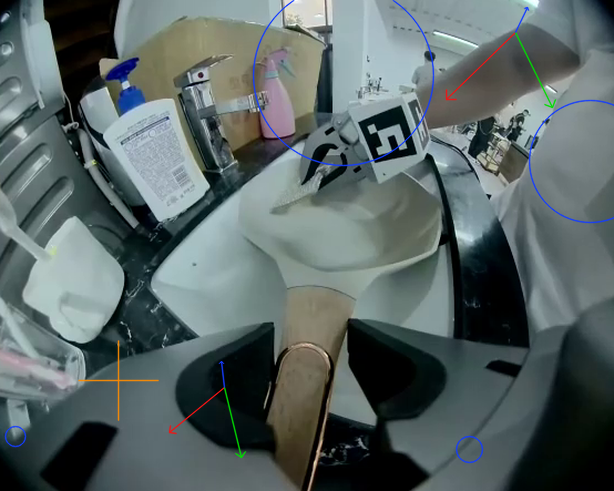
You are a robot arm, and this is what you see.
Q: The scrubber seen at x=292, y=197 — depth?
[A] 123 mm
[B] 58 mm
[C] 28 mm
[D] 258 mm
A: [D] 258 mm
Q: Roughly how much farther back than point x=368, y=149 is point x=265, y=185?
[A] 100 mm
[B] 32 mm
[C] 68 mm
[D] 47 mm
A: [A] 100 mm
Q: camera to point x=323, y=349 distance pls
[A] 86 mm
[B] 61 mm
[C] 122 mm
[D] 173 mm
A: [A] 86 mm
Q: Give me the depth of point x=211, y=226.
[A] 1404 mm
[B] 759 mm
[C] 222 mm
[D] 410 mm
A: [C] 222 mm
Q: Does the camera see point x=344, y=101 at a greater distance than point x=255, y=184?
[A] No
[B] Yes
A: [B] Yes
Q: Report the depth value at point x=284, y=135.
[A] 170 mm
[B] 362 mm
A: [B] 362 mm
